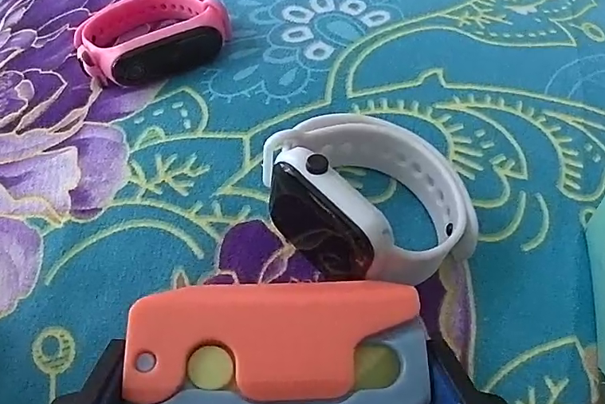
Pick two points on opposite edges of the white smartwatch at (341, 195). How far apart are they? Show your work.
Actual span ≈ 5.6 cm
Endpoints: (270, 191), (472, 205)
Span in pixels = √((472 - 270)² + (205 - 191)²) = 202 px
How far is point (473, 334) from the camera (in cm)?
12.7
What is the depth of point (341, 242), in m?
0.12
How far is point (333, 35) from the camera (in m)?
0.19
